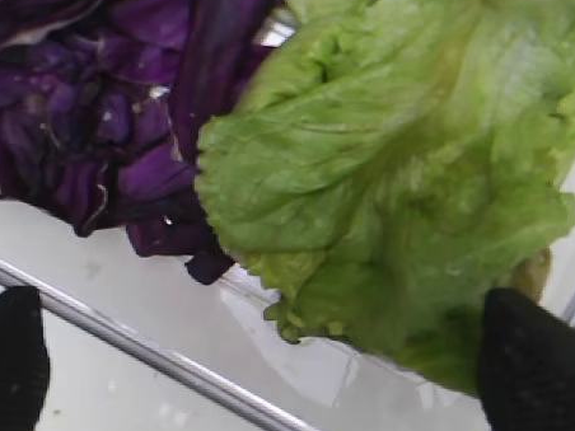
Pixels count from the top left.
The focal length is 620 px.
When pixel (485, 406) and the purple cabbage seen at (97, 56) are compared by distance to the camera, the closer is pixel (485, 406).
